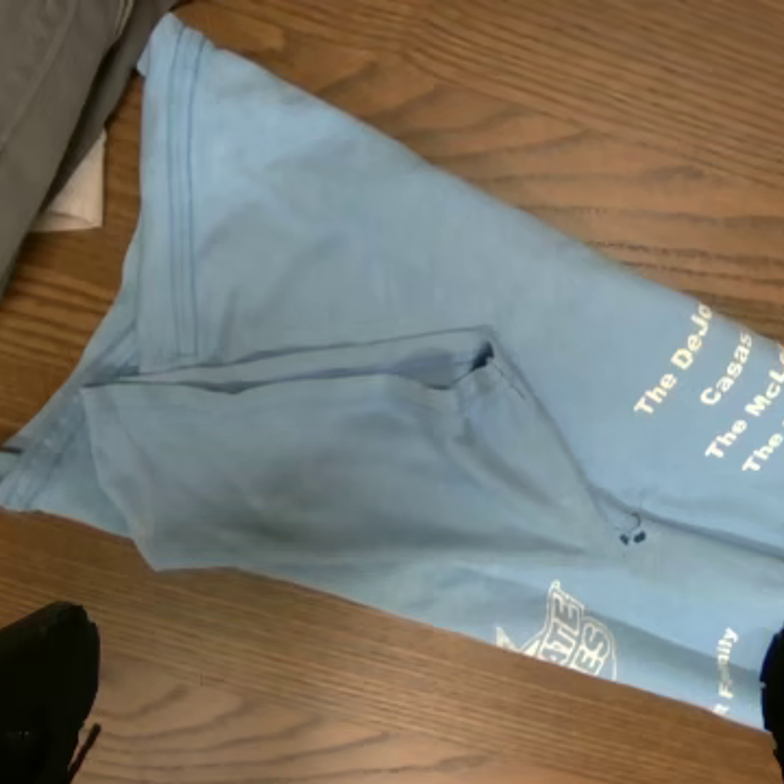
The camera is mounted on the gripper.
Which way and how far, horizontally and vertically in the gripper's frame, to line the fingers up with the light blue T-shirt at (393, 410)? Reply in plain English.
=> The alignment correction needed for the light blue T-shirt at (393, 410) in the gripper frame is 0.018 m left and 0.065 m down.
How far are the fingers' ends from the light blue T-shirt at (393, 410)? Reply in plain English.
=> The gap from the gripper tips to the light blue T-shirt at (393, 410) is around 0.206 m.
